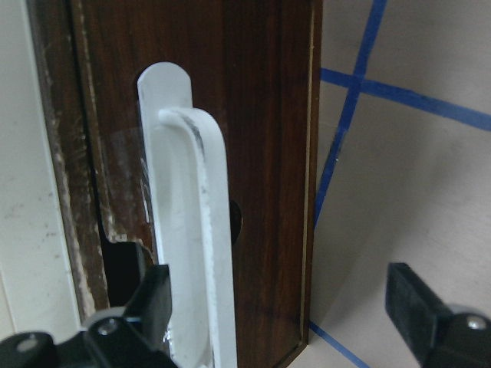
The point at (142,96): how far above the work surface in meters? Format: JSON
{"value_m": 0.168}

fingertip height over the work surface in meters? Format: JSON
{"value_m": 0.150}

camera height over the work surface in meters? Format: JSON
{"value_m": 0.262}

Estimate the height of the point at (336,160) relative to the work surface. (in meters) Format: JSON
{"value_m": 0.000}

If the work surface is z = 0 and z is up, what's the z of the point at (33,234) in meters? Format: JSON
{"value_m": 0.219}

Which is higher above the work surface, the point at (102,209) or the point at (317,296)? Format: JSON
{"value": "point at (102,209)"}

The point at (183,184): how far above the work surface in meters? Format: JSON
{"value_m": 0.154}

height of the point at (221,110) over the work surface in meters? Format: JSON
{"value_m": 0.111}

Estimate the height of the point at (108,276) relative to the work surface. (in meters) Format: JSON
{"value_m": 0.193}

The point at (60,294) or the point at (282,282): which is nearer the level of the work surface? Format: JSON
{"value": "point at (282,282)"}

